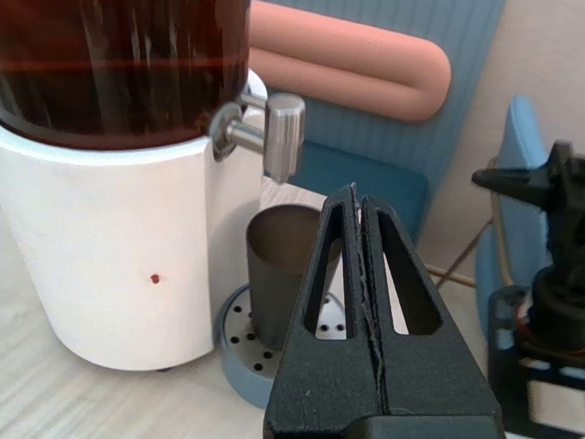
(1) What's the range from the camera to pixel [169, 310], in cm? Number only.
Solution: 36.5
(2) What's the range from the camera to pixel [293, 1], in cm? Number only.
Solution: 116.4
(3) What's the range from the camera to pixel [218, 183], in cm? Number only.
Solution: 33.2
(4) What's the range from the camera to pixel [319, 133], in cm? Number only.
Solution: 136.8
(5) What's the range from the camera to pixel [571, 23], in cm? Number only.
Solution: 99.3
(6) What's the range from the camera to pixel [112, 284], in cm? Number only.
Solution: 33.4
